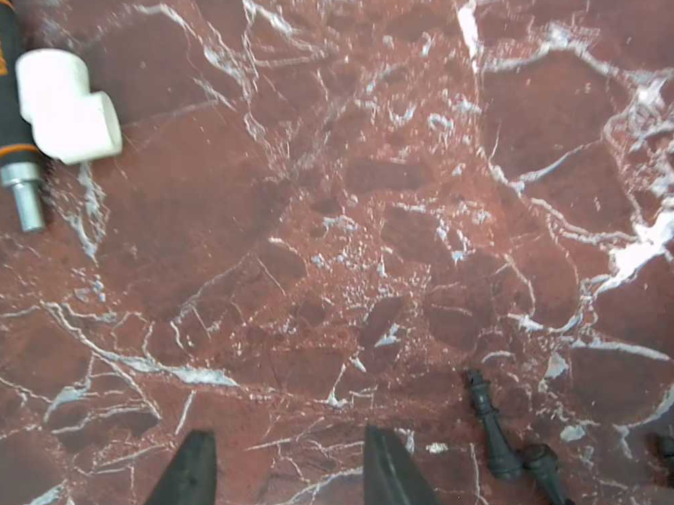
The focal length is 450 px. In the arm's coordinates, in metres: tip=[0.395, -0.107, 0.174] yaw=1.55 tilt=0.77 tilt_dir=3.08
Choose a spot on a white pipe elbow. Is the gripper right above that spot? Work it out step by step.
White pipe elbow: pixel (65, 103)
Going straight down, the gripper lands at: (275, 382)
Error right in the image ≈ -0.120 m
Error up in the image ≈ 0.140 m
Image right, in the arm's axes = (cos(yaw), sin(yaw)) = (cos(1.55), sin(1.55)) = (0.021, 1.000)
Image up, in the arm's axes = (-sin(yaw), cos(yaw)) = (-1.000, 0.021)
Move = error right × image right + error up × image up = -0.120 × (0.021, 1.000) + 0.140 × (-1.000, 0.021) = (-0.143, -0.117) m
Goal = tip + move = (0.395, -0.107) + (-0.143, -0.117) = (0.252, -0.224) m
Length of the move = √((-0.143)² + (-0.117)²) = 0.185 m
Lined up (within 0.02 m)? 0.185 ≥ 0.02, so no
